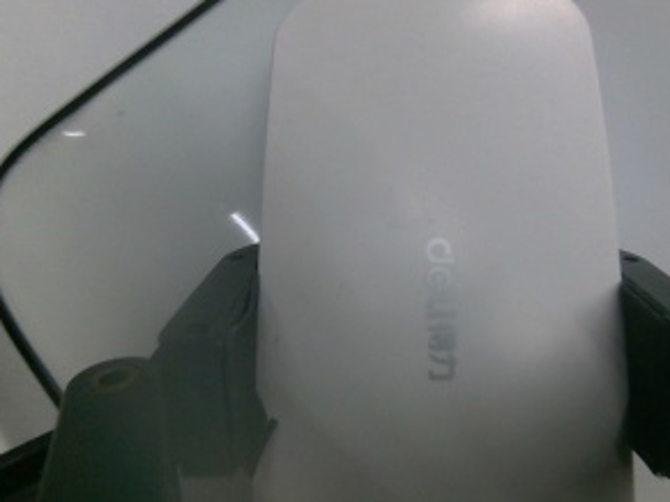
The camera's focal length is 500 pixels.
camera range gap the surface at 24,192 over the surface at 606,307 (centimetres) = 9.8
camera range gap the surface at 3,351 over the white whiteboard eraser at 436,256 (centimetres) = 6.7
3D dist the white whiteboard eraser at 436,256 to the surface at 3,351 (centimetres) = 12.8
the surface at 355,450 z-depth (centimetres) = 8.1
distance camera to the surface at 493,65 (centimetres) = 8.6
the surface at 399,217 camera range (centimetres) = 8.1
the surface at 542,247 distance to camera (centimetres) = 7.9
